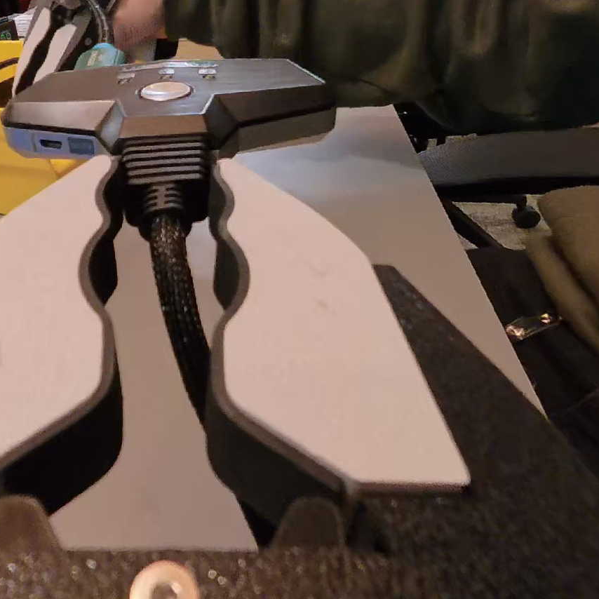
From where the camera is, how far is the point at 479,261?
0.445m

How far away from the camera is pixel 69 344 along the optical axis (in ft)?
0.247

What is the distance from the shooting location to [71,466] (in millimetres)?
69

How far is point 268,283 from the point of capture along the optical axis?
9.2 cm

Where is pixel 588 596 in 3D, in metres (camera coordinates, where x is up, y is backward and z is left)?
(-0.026, -0.066, -0.025)

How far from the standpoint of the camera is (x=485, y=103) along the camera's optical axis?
45.6 centimetres

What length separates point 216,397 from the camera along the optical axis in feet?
0.244

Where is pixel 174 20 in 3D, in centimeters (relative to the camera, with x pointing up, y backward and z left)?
(23.0, -42.2, 10.4)

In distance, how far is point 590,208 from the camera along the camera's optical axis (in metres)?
0.389

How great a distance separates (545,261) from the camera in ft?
1.350

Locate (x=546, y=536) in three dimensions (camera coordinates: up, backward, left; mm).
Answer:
(-23, -70, -23)

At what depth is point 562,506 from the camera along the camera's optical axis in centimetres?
7.3
